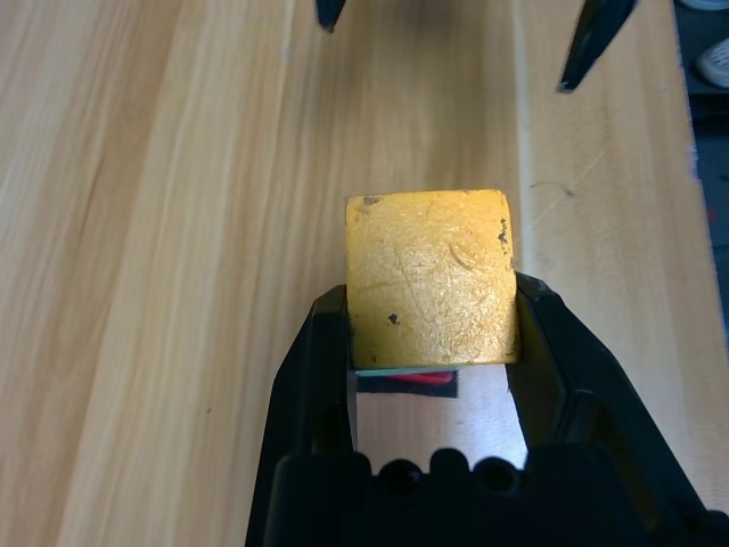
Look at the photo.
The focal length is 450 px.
Work out how far the spot at pixel x=162, y=221 is from the camera's viewpoint. Answer in a sentence.
In camera coordinates, the spot at pixel x=162, y=221 has a depth of 25.5cm.
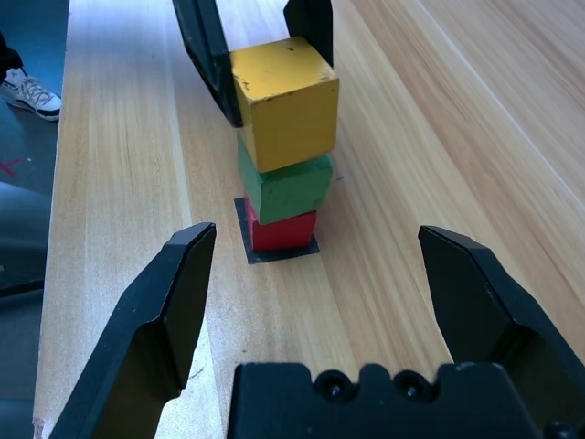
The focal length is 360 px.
Work out how far the spot at pixel x=202, y=88 is from the camera's viewpoint. Answer in a sentence.
In camera coordinates, the spot at pixel x=202, y=88 has a depth of 32.2cm.
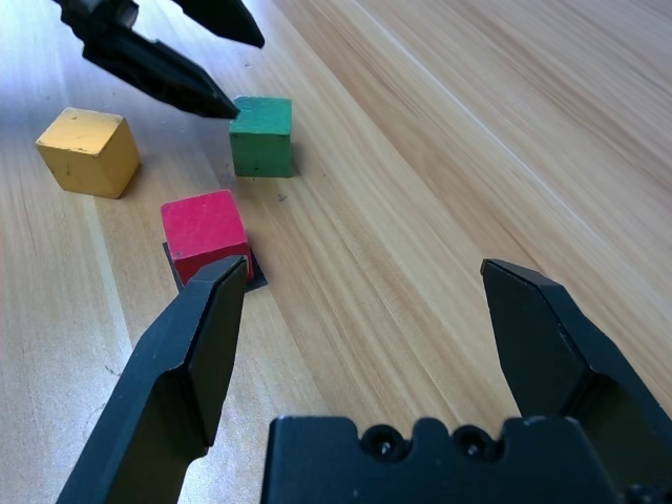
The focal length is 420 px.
Work out how far the spot at pixel x=229, y=113 is from the camera's viewpoint. Answer in a sentence.
In camera coordinates, the spot at pixel x=229, y=113 has a depth of 23.0cm.
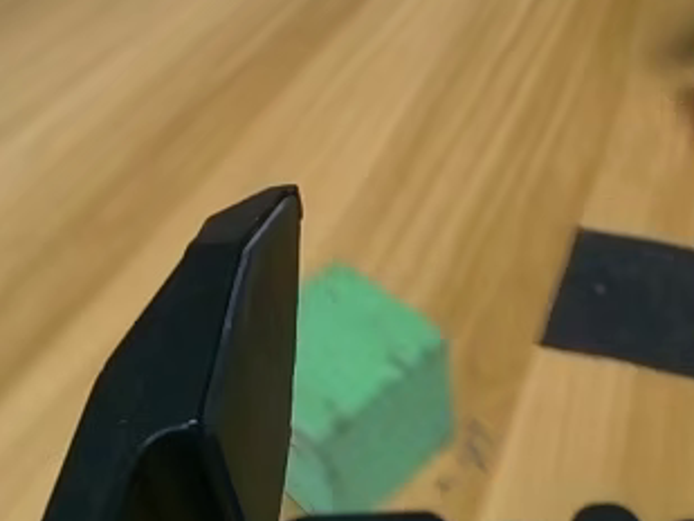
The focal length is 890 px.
Work out how far the spot at pixel x=647, y=315 is from the camera's viewpoint. Answer in a sentence.
In camera coordinates, the spot at pixel x=647, y=315 has a depth of 25.6cm.
